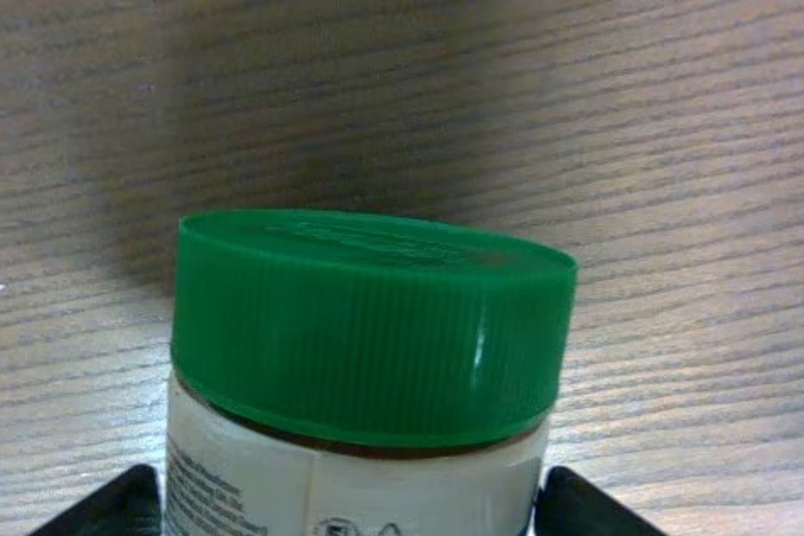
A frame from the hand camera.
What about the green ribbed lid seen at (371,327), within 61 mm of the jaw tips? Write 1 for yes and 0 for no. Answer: 1
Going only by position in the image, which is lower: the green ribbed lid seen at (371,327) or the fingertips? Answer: the fingertips
